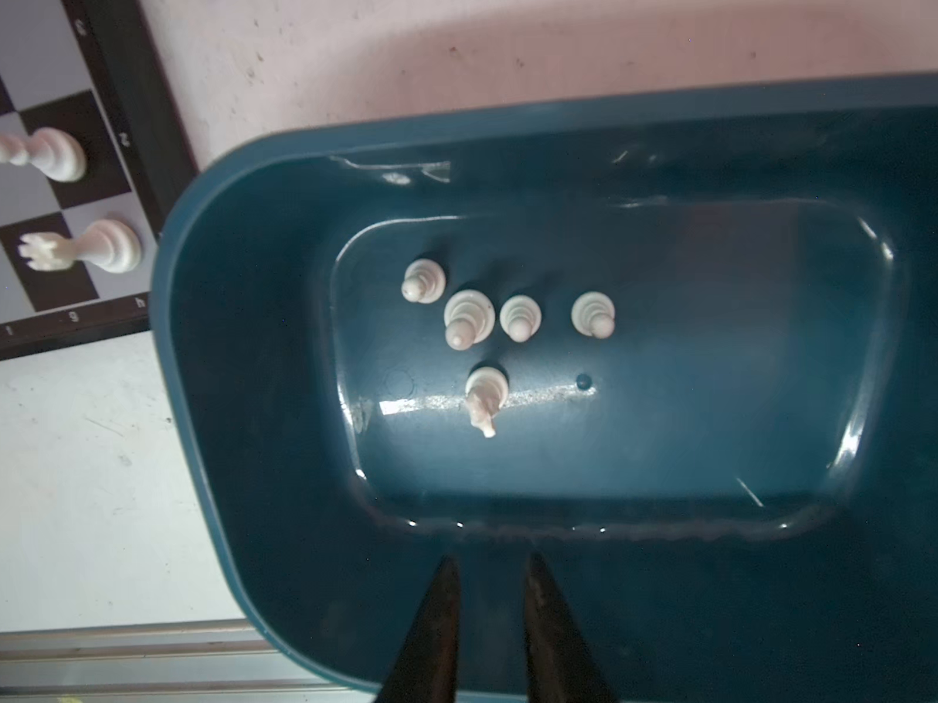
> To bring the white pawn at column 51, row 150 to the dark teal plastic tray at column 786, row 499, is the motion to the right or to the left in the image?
Right.
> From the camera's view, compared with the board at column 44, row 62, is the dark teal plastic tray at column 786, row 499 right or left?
Right.
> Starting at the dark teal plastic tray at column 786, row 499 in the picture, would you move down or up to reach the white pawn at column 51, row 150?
Up.
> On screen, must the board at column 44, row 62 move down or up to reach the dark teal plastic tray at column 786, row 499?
Down.
